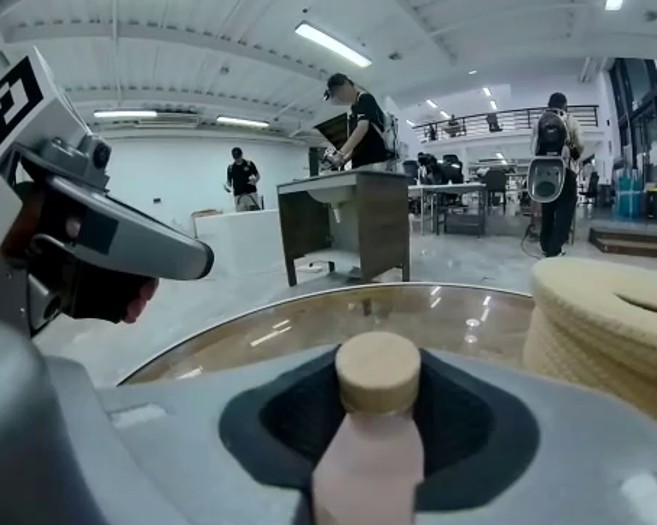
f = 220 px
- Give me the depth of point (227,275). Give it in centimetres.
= 222.5
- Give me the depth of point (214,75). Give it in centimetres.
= 284.9
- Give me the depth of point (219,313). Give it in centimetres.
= 143.5
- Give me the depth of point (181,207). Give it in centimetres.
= 492.3
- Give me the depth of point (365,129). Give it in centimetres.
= 140.2
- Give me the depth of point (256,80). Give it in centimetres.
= 315.4
